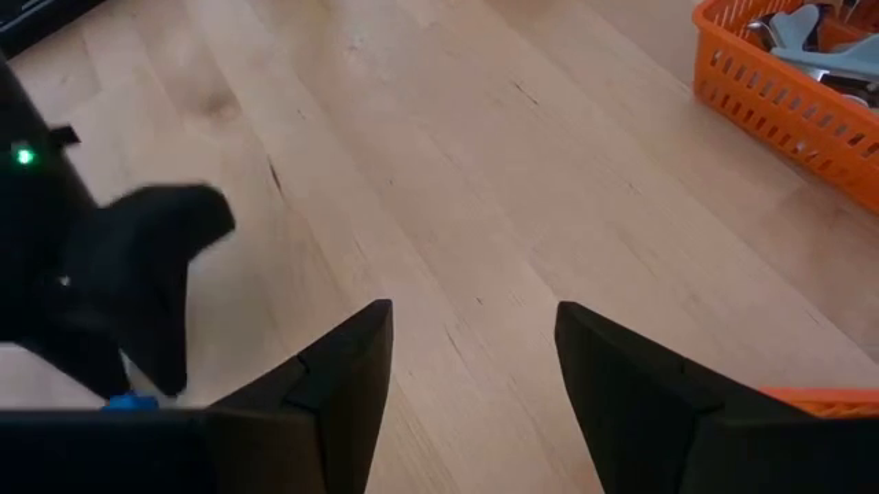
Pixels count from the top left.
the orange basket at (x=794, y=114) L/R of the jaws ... right
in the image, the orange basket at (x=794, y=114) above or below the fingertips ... above
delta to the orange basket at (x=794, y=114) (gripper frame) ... right by 16.0 cm, then up by 4.1 cm, then forward by 12.4 cm
